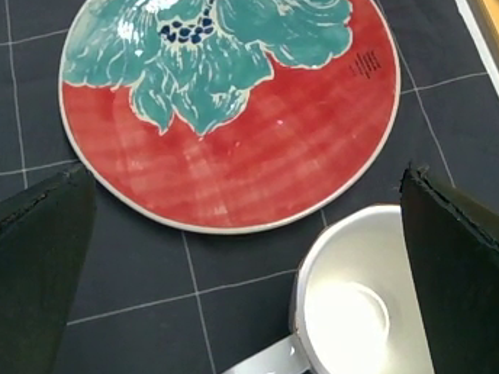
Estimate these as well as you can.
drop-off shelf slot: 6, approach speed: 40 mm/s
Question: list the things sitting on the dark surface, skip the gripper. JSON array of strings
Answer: ["red plate with teal flower", "white mug"]

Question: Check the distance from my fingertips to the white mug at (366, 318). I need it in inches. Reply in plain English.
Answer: The distance from the fingertips to the white mug at (366, 318) is 7.9 inches.

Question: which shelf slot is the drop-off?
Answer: slot 6

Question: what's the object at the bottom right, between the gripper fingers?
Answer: a white mug

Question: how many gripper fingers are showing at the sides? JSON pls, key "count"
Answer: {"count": 2}

